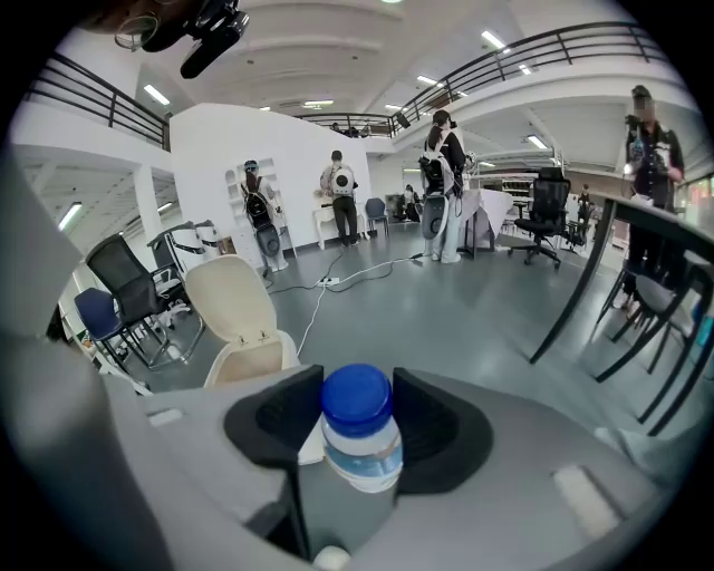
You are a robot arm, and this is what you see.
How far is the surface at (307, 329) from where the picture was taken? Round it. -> Estimated at 3 feet.
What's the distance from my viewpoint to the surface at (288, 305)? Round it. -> Looks like 4 feet.
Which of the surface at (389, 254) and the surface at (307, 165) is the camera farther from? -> The surface at (307, 165), it's more distant.
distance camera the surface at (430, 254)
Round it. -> The depth is 6 feet.
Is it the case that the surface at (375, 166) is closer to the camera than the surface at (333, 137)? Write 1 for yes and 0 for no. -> 0
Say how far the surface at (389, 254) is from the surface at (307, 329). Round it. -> I get 5 feet.
